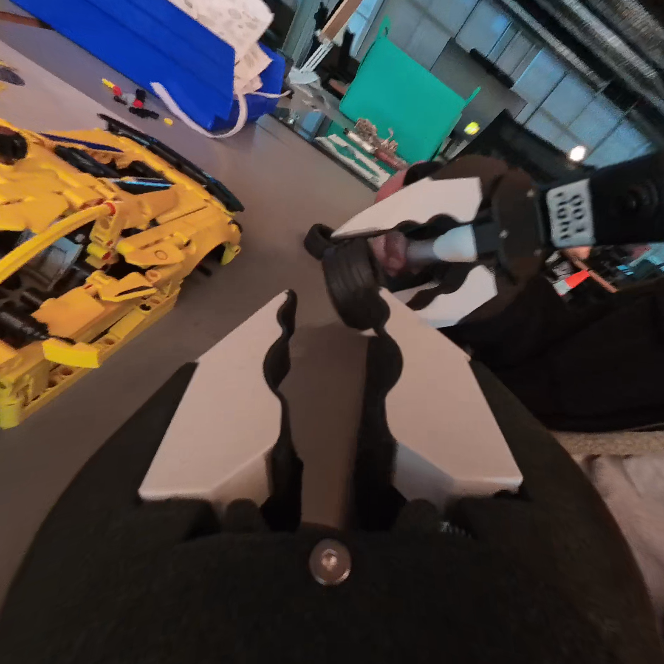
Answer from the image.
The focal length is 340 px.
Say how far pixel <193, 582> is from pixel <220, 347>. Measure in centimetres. 6.1 cm
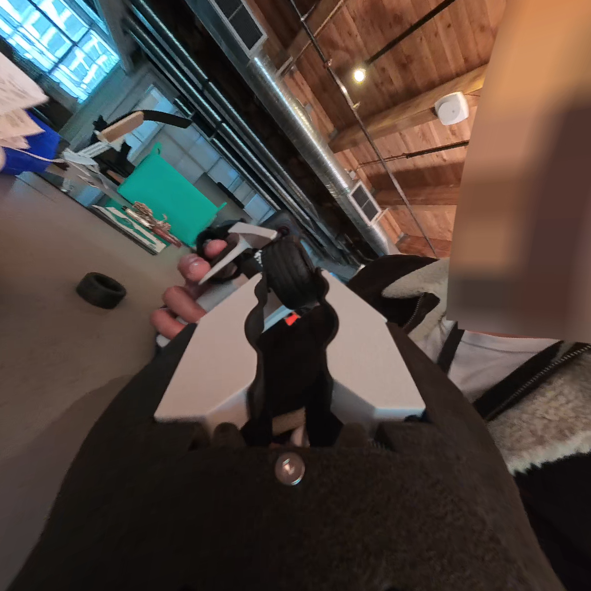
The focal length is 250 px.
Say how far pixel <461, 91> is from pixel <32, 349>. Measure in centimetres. 308.8 cm
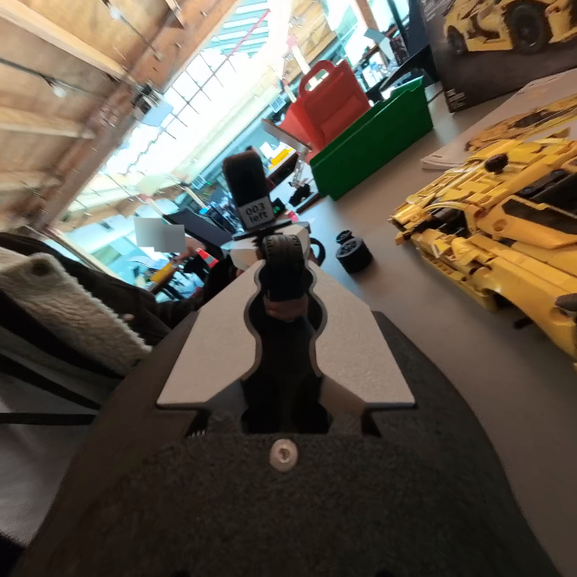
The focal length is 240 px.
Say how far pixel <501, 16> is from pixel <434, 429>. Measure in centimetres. 60.8 cm
